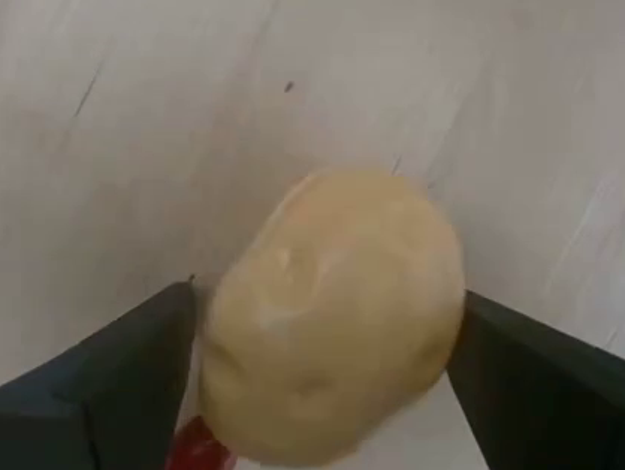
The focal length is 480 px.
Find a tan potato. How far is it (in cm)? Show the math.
Position in the image: (331, 327)
Edge pixels: (235, 452), (428, 201)
Apparent span = sqrt((428 - 235)^2 + (452 - 201)^2) = 317 px
True span: about 6.1 cm
Depth = focal length * true span / apparent span = 480 * 6.1 / 317 = 9.2 cm
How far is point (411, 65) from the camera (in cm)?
10.5
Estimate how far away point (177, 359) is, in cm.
9.7
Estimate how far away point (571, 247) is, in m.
0.115
